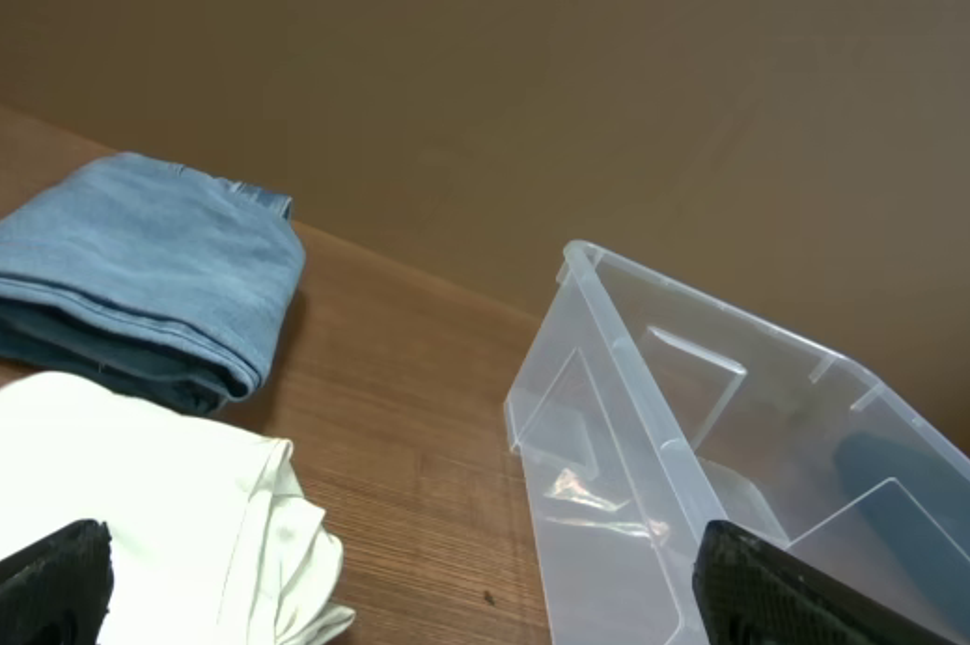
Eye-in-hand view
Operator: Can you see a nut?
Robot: no
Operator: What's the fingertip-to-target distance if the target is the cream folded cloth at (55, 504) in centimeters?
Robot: 15.0
